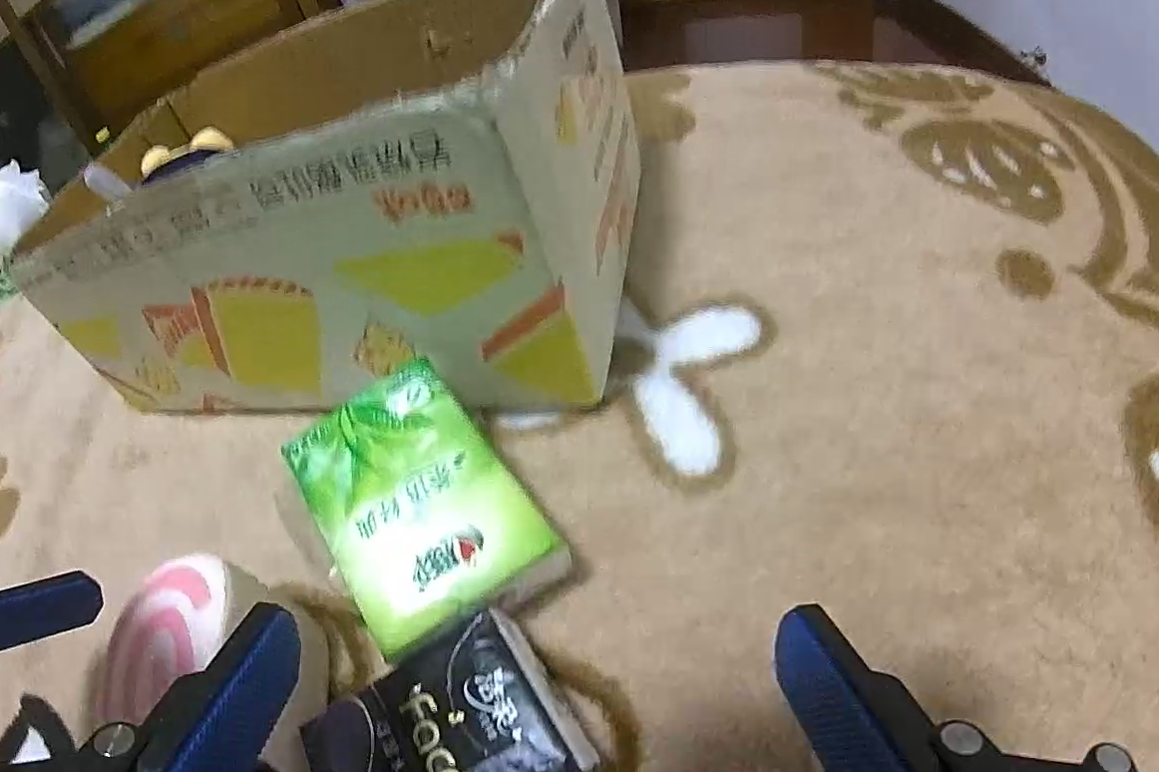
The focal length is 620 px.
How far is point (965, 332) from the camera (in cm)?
16.4
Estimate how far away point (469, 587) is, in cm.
14.2
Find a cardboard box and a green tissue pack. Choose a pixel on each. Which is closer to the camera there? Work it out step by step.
Cardboard box: pixel (432, 179), depth ≈ 12.8 cm
Green tissue pack: pixel (427, 526), depth ≈ 15.0 cm
Comparison: 12.8 < 15.0
Closer to the camera: cardboard box
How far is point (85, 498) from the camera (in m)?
0.248
